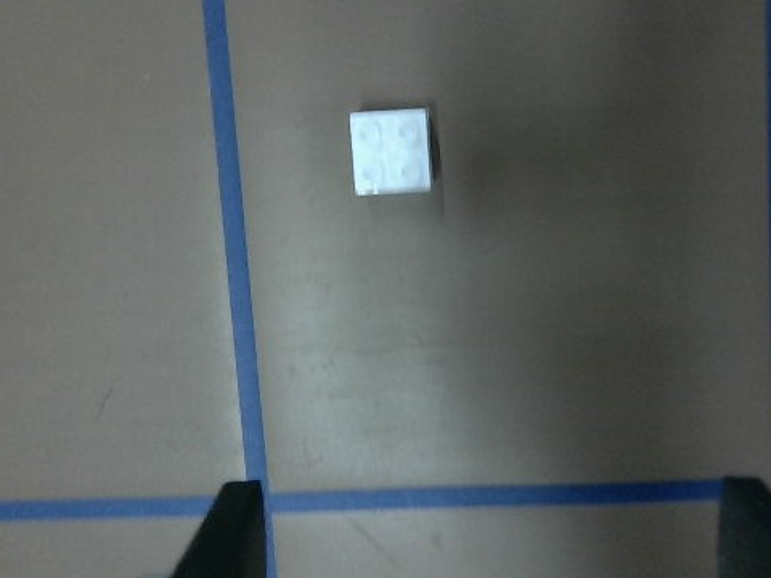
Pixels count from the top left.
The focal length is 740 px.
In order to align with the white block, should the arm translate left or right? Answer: Left
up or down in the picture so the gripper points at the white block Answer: Up
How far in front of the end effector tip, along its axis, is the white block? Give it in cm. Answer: 16.7 centimetres
